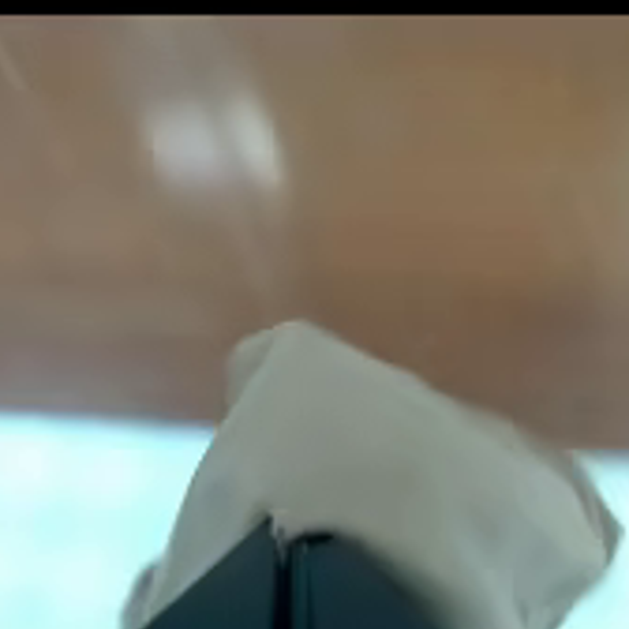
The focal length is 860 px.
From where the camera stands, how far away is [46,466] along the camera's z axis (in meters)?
0.68

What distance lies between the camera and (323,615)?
0.15 meters

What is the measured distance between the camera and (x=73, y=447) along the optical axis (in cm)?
68.3

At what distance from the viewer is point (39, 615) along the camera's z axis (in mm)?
612

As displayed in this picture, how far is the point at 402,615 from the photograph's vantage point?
14.0 centimetres

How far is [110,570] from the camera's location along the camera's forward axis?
62.2cm
